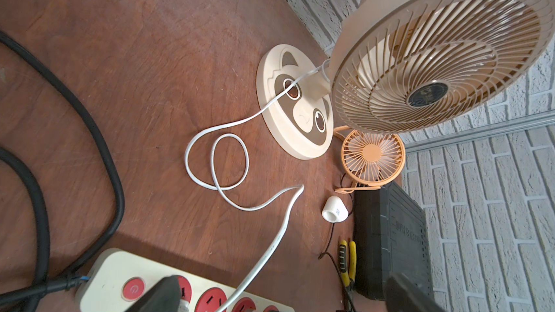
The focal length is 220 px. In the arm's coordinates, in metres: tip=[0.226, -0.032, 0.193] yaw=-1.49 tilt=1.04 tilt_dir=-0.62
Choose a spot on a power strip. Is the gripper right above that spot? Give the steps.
Power strip: pixel (124, 275)
Spot straight below the gripper: (146, 247)
Gap right in the picture ≈ -0.021 m
Gap up in the picture ≈ -0.015 m
Picture right, in the arm's axes = (cos(yaw), sin(yaw)) = (cos(-1.49), sin(-1.49)) = (0.081, -0.997)
Picture up, in the arm's axes = (-sin(yaw), cos(yaw)) = (0.997, 0.081)
Move = gap right × picture right + gap up × picture up = -0.021 × (0.081, -0.997) + (-0.015) × (0.997, 0.081) = (-0.017, 0.020) m
New position = tip + move = (0.226, -0.032) + (-0.017, 0.020) = (0.209, -0.012) m
Length of the move = √((-0.017)² + 0.020²) = 0.026 m
Lined up (within 0.02 m)? 0.026 ≥ 0.02, so no
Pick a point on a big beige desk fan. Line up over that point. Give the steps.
Big beige desk fan: pixel (450, 26)
Spot straight below the gripper: (146, 247)
Gap right in the picture ≈ 0.159 m
Gap up in the picture ≈ 0.192 m
Picture right, in the arm's axes = (cos(yaw), sin(yaw)) = (cos(-1.49), sin(-1.49)) = (0.081, -0.997)
Picture up, in the arm's axes = (-sin(yaw), cos(yaw)) = (0.997, 0.081)
Move = gap right × picture right + gap up × picture up = 0.159 × (0.081, -0.997) + 0.192 × (0.997, 0.081) = (0.204, -0.143) m
New position = tip + move = (0.226, -0.032) + (0.204, -0.143) = (0.430, -0.175) m
Length of the move = √(0.204² + (-0.143)²) = 0.249 m
Lined up before the move (within 0.02 m)? 0.249 ≥ 0.02, so no
